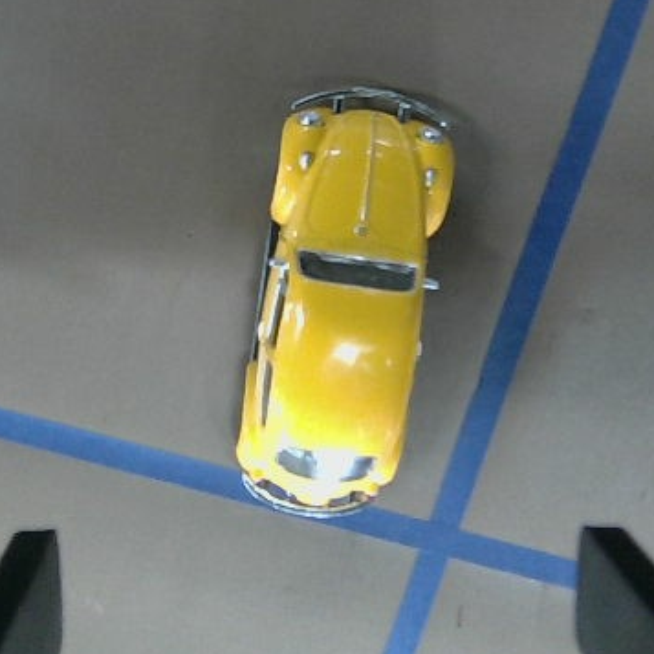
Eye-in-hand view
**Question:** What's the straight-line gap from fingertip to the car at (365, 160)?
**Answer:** I'd put it at 98 mm.

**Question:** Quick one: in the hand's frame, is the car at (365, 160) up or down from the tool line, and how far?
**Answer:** Move the gripper 72 mm up.

